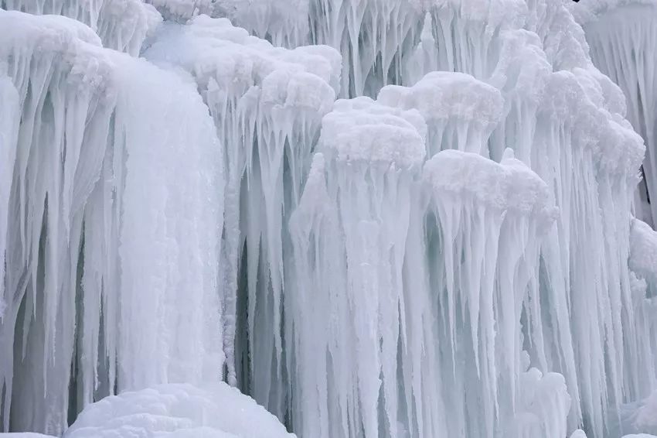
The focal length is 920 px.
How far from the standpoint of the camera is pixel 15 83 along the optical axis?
21.6ft

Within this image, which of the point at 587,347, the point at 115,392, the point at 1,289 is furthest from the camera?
the point at 587,347

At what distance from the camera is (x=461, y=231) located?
762 cm

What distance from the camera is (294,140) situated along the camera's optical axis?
7988mm

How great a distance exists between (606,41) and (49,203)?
8.78 meters

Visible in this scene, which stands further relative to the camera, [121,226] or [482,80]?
[482,80]

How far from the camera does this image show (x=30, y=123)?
6.72 metres

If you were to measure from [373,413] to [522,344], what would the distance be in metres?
2.24

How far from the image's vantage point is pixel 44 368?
683 cm

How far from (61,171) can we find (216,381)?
1.94 m

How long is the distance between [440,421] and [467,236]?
1.53m

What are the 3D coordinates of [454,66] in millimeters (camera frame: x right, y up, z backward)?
(1282, 1550, -9406)

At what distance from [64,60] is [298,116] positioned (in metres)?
2.05

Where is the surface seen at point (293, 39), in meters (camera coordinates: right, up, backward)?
(-0.36, 1.85, -9.51)

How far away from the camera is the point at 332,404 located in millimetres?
7605

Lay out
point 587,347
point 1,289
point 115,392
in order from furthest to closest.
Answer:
1. point 587,347
2. point 115,392
3. point 1,289

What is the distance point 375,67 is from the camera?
9.91m

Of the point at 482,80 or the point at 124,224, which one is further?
the point at 482,80

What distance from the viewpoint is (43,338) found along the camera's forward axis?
7188mm

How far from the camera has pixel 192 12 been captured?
29.6 ft

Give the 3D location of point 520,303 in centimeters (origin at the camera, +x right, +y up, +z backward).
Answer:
(165, -73, -794)

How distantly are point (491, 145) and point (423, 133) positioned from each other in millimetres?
1159

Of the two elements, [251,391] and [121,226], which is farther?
[251,391]
